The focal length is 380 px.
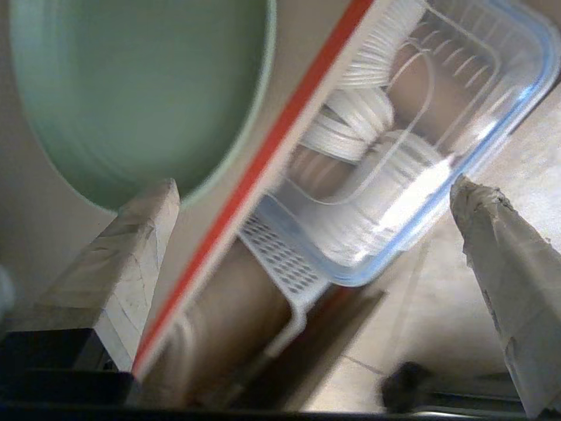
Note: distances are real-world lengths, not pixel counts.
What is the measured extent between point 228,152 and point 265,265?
1.011 ft

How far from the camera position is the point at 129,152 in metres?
0.242

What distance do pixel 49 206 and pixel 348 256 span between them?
11.16 inches

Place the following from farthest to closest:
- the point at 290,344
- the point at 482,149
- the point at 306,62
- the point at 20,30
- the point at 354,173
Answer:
the point at 290,344 > the point at 354,173 > the point at 482,149 > the point at 20,30 > the point at 306,62

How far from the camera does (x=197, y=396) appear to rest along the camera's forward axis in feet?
1.470

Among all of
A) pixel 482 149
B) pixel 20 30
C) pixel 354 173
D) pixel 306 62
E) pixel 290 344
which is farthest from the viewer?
pixel 290 344

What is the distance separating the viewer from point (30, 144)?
1.002ft

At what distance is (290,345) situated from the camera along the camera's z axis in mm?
532

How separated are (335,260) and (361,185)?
0.088 meters

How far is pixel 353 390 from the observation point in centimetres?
77.3

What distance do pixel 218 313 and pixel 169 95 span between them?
11.43 inches

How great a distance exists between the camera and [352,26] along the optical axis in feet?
0.557

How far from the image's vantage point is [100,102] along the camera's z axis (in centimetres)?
25.5

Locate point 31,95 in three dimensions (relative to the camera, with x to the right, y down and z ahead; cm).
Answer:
(-16.9, -7.8, 25.7)

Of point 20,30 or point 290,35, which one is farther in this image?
point 20,30

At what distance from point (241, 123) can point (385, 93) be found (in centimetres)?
24.3

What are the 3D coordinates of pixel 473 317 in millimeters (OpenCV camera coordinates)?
(332, 184, 634)

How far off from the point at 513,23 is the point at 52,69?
1.161 feet

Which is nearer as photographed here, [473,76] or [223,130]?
[223,130]

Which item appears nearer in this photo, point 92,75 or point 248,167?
point 248,167

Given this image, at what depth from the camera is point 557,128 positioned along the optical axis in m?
0.536

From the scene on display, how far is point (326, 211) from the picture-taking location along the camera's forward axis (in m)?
0.415

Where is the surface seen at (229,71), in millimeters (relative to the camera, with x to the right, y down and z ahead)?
(-26, -71, 194)
